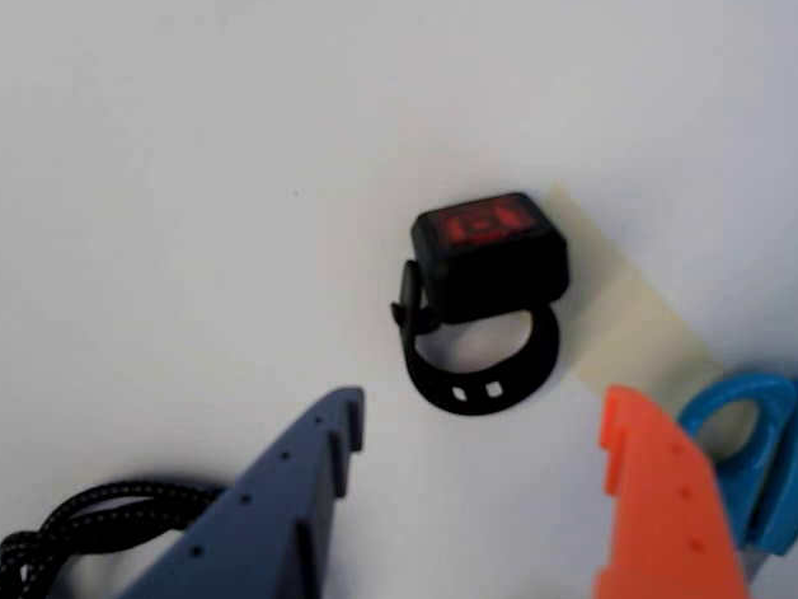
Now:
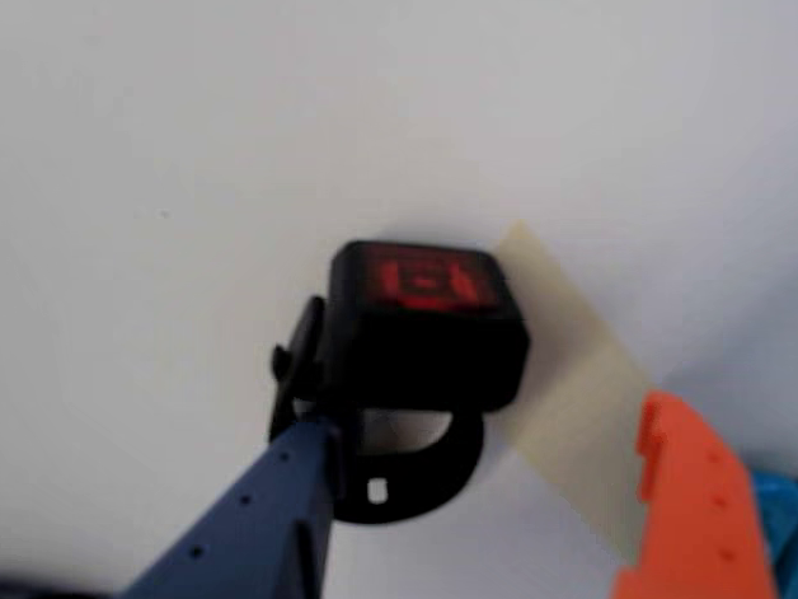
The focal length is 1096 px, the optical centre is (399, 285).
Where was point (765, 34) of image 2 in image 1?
out of view
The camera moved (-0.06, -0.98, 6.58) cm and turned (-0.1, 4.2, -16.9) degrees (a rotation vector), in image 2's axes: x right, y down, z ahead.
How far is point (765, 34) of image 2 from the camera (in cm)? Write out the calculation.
In image 1: out of view, so can't triangulate
Estimated depth ≈ 18.1 cm
